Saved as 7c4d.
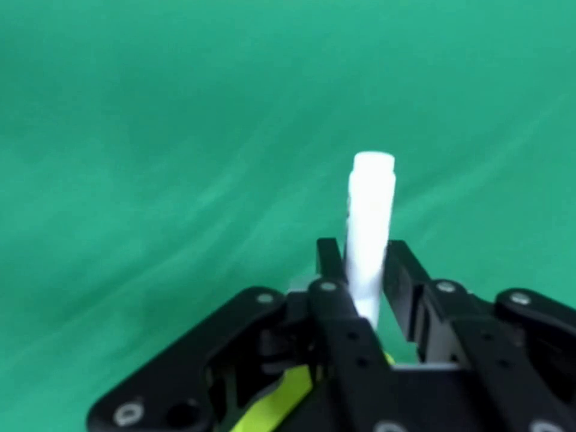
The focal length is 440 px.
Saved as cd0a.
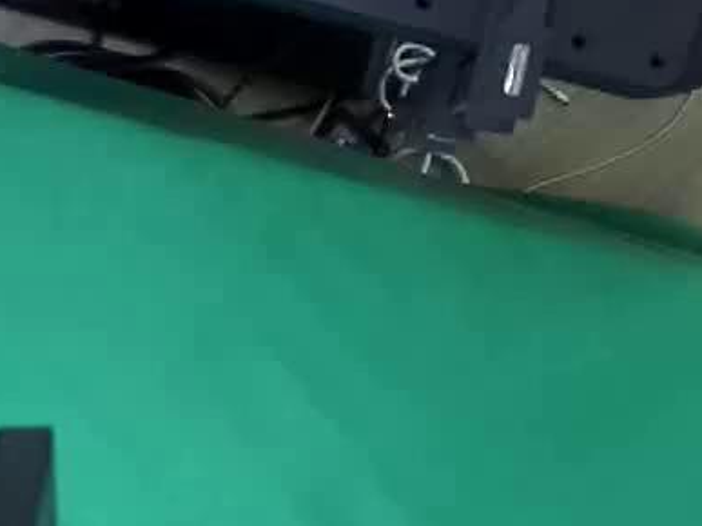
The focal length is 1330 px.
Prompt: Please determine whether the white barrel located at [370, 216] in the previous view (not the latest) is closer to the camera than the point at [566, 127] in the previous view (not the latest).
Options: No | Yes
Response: Yes

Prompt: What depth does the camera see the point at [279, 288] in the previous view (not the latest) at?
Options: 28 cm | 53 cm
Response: 28 cm

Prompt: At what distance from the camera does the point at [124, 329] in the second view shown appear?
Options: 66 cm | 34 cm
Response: 66 cm

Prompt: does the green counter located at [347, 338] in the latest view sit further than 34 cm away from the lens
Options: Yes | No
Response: Yes

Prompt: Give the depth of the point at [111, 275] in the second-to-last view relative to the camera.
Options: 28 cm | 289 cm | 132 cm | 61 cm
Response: 28 cm

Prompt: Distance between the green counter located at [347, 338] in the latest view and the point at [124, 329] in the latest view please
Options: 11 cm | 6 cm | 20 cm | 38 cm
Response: 11 cm

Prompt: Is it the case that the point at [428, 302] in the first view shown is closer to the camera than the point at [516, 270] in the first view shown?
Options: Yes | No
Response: Yes

